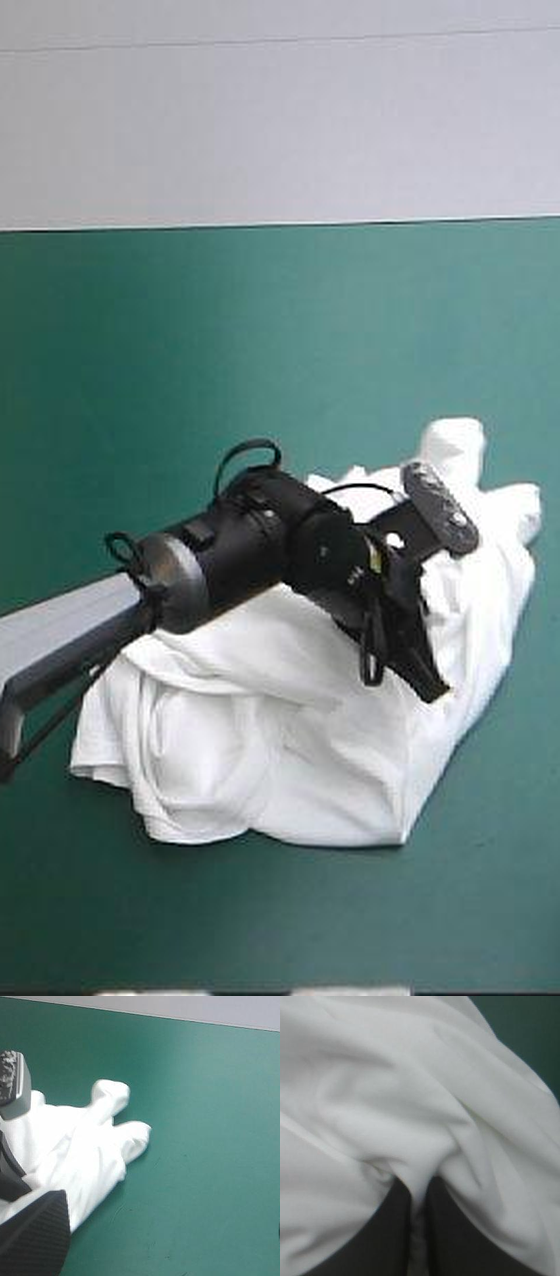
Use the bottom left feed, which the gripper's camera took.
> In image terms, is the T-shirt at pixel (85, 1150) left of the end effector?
Yes.
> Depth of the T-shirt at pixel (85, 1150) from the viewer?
~42.6 centimeters.
